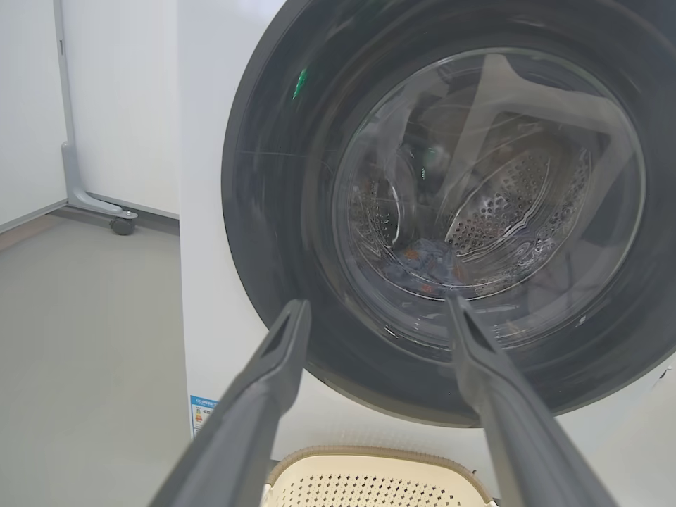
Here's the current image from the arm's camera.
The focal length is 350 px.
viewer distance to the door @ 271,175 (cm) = 28
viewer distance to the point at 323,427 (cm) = 45
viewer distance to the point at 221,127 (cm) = 29
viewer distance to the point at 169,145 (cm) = 91
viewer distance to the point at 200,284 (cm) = 37
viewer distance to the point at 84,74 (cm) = 86
